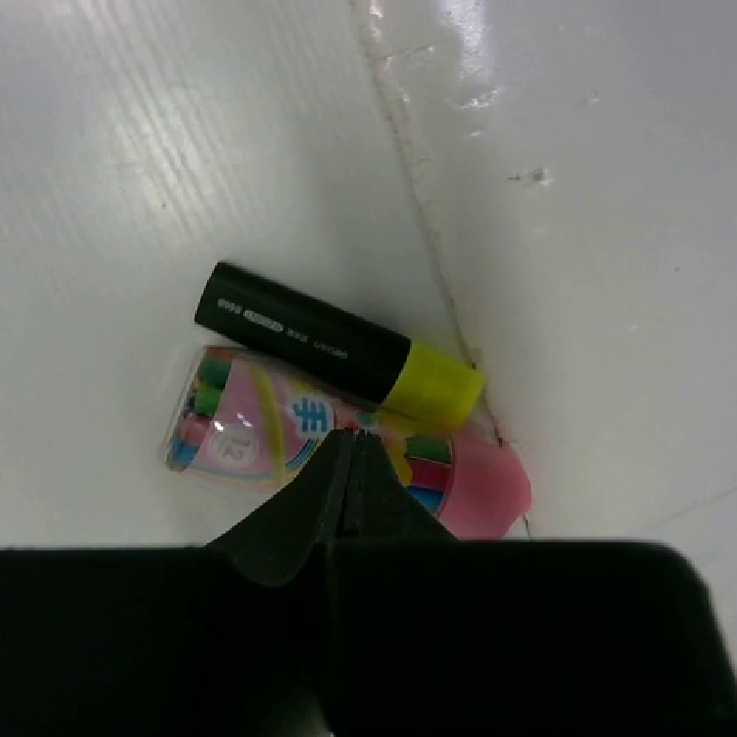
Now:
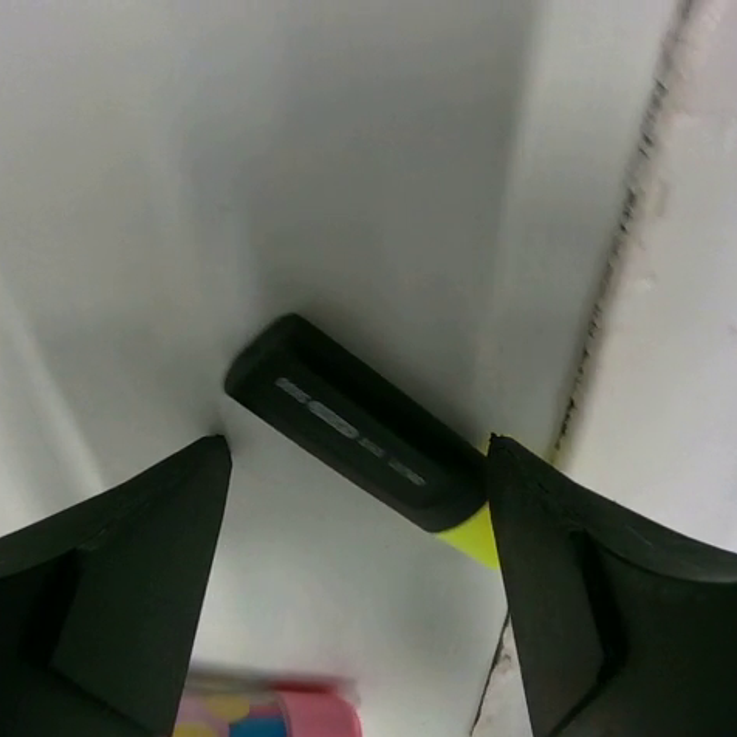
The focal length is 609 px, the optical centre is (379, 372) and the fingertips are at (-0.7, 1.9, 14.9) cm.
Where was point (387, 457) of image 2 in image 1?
[312, 341]
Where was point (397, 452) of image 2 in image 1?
[320, 336]
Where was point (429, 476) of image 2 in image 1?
[349, 348]
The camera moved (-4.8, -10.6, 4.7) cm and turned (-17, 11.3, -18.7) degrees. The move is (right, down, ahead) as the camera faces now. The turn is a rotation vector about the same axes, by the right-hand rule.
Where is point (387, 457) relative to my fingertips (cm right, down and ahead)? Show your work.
Match in image 1: (312, 341)
Lens distortion: small
Without the rotation = (312, 341) rotated by (17, -11.3, 18.7) degrees = (225, 105)
Parallax in y = 105 - 457 = -352 px
Pixels from centre = 105 - 372 = -267 px
Depth = (focal length * move down - pixels from centre * move ahead) / parallax = (609 * (-10.6) - (-267) * 4.7) / (-352) = (-6455.4 - (-1254.9)) / (-352) = -5200.5 / (-352) = 14.8 cm
Right of the camera = (x - centre x) * depth / focal length = (387 - 379) * 14.8 / 609 = 0.2 cm
Down from the camera = (y - centre y) * depth / focal length = (457 - 372) * 14.8 / 609 = 2.1 cm
From the fingertips = (right, down, depth) - fingertips = (0.2, 2.1, 14.8) - (-0.7, 1.9, 14.9) = (0.9, 0.2, -0.1) cm
Between the fingers? yes
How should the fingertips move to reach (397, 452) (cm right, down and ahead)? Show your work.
Match in image 1: (320, 336)
Lens distortion: small
Without the rotation = (320, 336) rotated by (17, -11.3, 18.7) degrees = (236, 103)
Parallax in y = 103 - 452 = -349 px
Pixels from centre = 103 - 372 = -269 px
Depth = (focal length * move down - pixels from centre * move ahead) / parallax = (609 * (-10.6) - (-269) * 4.7) / (-349) = (-6455.4 - (-1264.3)) / (-349) = -5191.1 / (-349) = 14.9 cm
Right of the camera = (x - centre x) * depth / focal length = (397 - 379) * 14.9 / 609 = 0.4 cm
Down from the camera = (y - centre y) * depth / focal length = (452 - 372) * 14.9 / 609 = 2.0 cm
From the fingertips = (right, down, depth) - fingertips = (0.4, 2.0, 14.9) - (-0.7, 1.9, 14.9) = (1.1, 0.1, 0.0) cm
Between the fingers? yes
